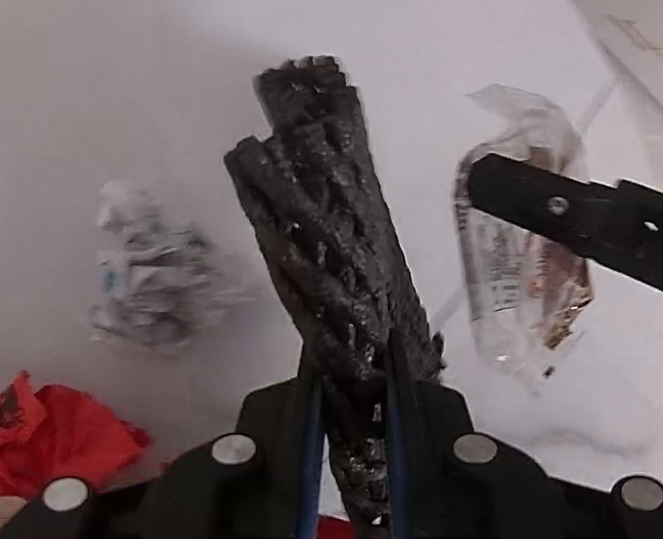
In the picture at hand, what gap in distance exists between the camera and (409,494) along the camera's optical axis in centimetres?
7.8

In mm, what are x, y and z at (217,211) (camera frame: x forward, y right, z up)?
(233, -50, 25)

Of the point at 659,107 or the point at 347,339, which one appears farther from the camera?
the point at 659,107

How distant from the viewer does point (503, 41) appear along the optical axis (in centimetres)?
33.1

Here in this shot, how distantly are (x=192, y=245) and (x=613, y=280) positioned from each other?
24.1 cm

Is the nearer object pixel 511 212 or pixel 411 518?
pixel 411 518

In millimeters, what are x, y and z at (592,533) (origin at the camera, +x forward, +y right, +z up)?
(68, 39, -41)

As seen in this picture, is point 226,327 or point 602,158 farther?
point 602,158

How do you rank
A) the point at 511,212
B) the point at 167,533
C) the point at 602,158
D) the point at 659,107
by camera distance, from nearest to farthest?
the point at 167,533, the point at 511,212, the point at 602,158, the point at 659,107

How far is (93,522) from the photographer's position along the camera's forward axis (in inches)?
2.65

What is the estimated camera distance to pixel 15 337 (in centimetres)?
19.0

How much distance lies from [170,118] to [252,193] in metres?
0.16

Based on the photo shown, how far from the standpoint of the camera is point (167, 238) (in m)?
0.17

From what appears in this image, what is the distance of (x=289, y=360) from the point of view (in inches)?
8.71

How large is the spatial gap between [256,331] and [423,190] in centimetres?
11.2

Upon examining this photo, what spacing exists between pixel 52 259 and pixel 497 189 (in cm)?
17.5

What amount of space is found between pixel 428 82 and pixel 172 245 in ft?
0.63

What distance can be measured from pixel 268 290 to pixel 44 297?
0.313 ft

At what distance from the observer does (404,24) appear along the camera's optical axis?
1.010 ft

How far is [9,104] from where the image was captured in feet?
0.72

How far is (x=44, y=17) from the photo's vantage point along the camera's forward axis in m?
0.24

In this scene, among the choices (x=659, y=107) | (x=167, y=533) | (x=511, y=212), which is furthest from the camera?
(x=659, y=107)

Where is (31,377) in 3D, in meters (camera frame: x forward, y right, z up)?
(0.187, -0.119, -0.045)
